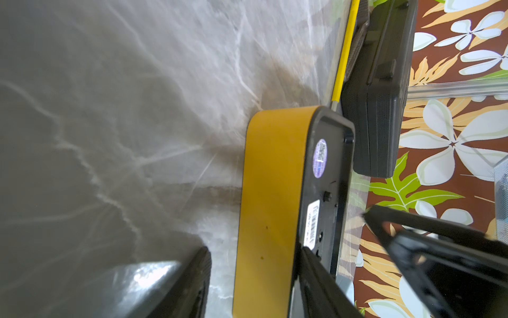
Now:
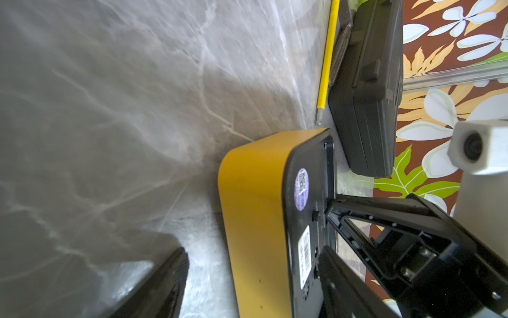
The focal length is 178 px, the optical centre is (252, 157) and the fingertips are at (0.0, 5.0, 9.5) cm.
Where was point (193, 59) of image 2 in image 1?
[233, 26]
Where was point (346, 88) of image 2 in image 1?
[360, 85]
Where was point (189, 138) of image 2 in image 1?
[222, 106]
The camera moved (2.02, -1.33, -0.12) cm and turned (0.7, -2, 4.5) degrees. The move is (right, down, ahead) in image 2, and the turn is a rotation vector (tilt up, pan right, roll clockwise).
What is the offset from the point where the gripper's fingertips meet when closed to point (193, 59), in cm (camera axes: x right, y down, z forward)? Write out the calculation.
Match in image 1: (233, 26)
Lens distortion: small
With the camera's turn undone = (233, 26) rotated by (-0.7, 2, -4.5) degrees = (229, 31)
Disparity in x = 229 - 193 = 36 px
Pixels from centre = 229 - 252 = -23 px
Depth = (focal length × move right - pixels from centre × move ahead) / disparity = (178 × 2.02 - (-23) × (-0.12)) / 36 = (359.56 - 2.76) / 36 = 356.8 / 36 = 9.9 cm
Right of the camera ≈ -3.3 cm
Down from the camera ≈ -5.1 cm
From the fingertips = (right, down, depth) - fingertips = (-3.3, -5.1, 9.9) - (0.0, 5.0, 9.5) = (-3.3, -10.1, 0.4) cm
Between the fingers? no
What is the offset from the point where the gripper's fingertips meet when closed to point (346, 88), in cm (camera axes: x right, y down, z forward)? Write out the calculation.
Match in image 1: (360, 85)
Lens distortion: small
With the camera's turn undone = (360, 85) rotated by (-0.7, 2, -4.5) degrees = (362, 77)
Disparity in x = 362 - 346 = 16 px
Pixels from centre = 362 - 252 = 110 px
Depth = (focal length × move right - pixels from centre × move ahead) / disparity = (178 × 2.02 - 110 × (-0.12)) / 16 = (359.56 - (-13.2)) / 16 = 372.76 / 16 = 23.3 cm
Right of the camera ≈ 12.3 cm
Down from the camera ≈ -8.4 cm
From the fingertips = (right, down, depth) - fingertips = (12.3, -8.4, 23.3) - (0.0, 5.0, 9.5) = (12.3, -13.4, 13.8) cm
Between the fingers? no
